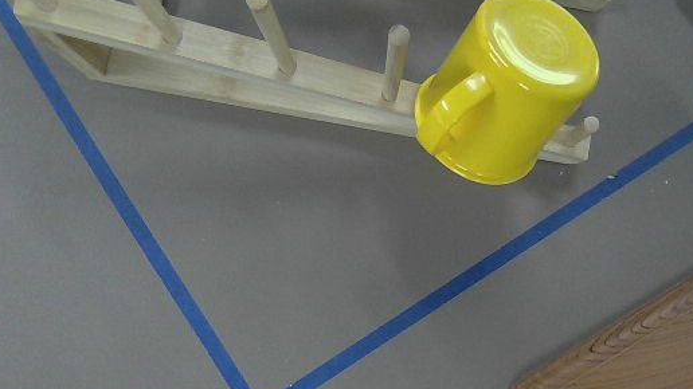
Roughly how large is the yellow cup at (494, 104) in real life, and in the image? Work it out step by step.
Real size ≈ 9.4 cm
Edge pixels: (448, 167), (564, 10)
Size in the image = √((564 − 448)² + (167 − 10)²) = 195 px
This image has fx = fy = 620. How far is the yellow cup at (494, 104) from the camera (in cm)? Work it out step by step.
Depth = focal length × real size / size in the image = 620 × 9.4 / 195 = 29.9 cm
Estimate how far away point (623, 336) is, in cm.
37.5
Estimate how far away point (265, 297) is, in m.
0.382
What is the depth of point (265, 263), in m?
0.383
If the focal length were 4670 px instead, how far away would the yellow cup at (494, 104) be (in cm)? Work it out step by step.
Depth = focal length × real size / size in the image = 4670 × 9.4 / 195 = 225.1 cm
